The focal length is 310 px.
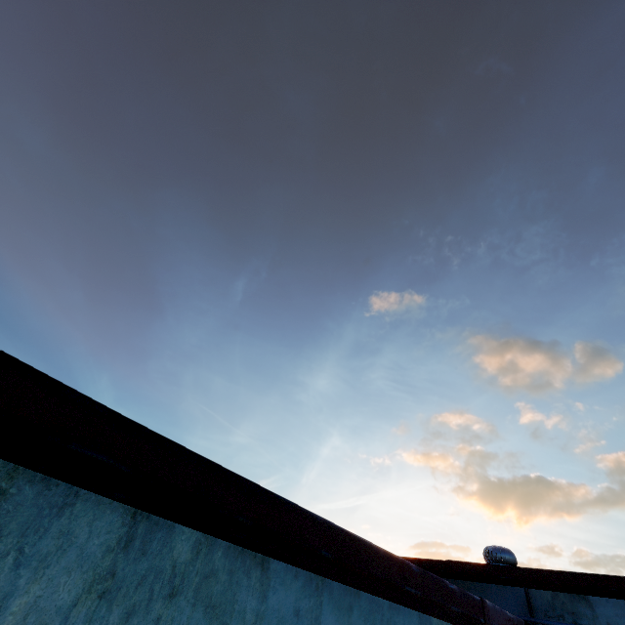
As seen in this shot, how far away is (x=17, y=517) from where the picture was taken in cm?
103

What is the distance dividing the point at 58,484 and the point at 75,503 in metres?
0.09

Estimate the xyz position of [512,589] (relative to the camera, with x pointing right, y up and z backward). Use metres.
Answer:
(3.35, -4.64, -5.24)

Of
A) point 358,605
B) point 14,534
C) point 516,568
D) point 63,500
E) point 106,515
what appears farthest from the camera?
point 516,568

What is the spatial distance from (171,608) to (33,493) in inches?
28.2

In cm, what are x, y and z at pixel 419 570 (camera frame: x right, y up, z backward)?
(86, -208, -252)

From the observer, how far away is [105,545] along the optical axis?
117 cm

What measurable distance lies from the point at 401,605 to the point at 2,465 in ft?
8.91

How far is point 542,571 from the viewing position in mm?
5090

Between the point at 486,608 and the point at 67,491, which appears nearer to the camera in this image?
the point at 67,491

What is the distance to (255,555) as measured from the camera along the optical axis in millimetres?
1604

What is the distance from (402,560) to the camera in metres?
2.40

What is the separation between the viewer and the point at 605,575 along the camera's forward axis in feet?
15.3

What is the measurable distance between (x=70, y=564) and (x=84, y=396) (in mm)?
565

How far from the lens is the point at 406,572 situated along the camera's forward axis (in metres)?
2.38

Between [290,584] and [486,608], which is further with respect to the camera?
[486,608]

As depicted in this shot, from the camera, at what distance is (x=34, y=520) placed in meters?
1.06

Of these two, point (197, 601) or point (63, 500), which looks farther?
point (197, 601)

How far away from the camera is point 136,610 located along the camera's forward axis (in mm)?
1174

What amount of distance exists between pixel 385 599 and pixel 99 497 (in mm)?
2088

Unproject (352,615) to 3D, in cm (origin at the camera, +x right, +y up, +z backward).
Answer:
(25, -189, -194)

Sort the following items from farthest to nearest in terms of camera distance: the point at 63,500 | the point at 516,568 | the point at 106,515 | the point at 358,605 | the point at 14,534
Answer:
the point at 516,568
the point at 358,605
the point at 106,515
the point at 63,500
the point at 14,534

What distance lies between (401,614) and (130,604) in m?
2.09
